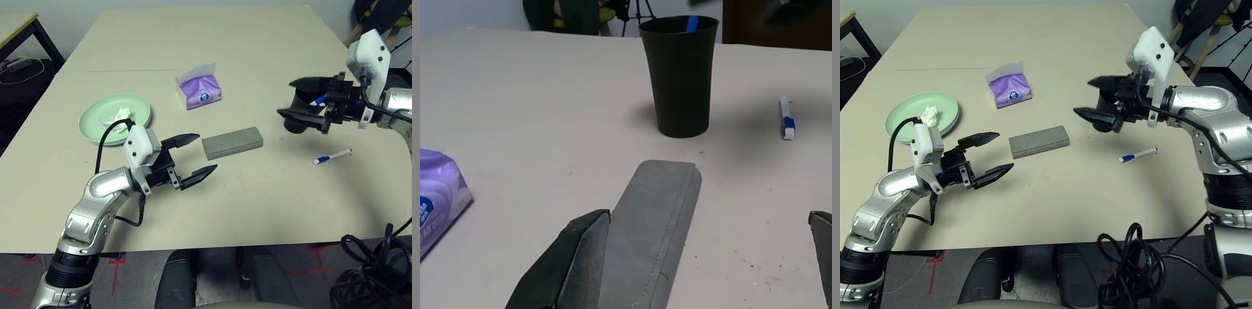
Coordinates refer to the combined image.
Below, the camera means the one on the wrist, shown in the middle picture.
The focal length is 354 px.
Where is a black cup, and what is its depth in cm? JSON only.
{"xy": [678, 75], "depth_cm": 34.6}
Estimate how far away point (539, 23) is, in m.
1.592
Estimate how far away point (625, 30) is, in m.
2.334
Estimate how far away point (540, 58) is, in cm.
69.9
